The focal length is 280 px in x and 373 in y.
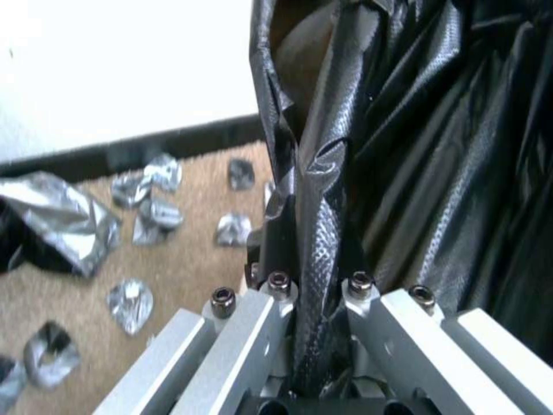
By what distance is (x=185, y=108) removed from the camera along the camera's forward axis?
0.448 metres

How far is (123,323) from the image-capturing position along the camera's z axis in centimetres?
35.9

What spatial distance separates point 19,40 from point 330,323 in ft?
1.301

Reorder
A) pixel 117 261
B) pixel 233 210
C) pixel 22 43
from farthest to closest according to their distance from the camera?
pixel 233 210
pixel 117 261
pixel 22 43

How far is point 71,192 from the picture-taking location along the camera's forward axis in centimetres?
31.7

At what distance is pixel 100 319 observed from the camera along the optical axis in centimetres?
35.6

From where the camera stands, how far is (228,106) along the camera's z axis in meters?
0.482

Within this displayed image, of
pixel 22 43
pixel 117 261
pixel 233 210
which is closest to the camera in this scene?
pixel 22 43

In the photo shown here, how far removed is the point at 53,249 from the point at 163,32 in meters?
0.235

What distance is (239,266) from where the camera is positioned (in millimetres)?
436

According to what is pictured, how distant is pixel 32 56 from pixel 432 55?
402 mm

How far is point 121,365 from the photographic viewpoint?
339 mm

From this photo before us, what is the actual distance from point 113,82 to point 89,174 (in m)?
0.127

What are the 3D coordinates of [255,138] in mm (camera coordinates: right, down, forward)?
(-38, -103, 548)

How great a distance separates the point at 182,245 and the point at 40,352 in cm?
18.8

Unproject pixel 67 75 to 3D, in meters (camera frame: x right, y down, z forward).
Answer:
(-0.255, -0.124, 0.342)

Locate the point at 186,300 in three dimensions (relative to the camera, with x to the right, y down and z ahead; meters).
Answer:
(-0.124, 0.095, 0.392)

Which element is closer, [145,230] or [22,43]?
[22,43]

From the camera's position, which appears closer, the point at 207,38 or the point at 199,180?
the point at 207,38

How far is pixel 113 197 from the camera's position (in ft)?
1.426

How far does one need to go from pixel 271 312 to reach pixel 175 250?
0.366 meters

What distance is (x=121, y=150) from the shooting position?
43.7cm
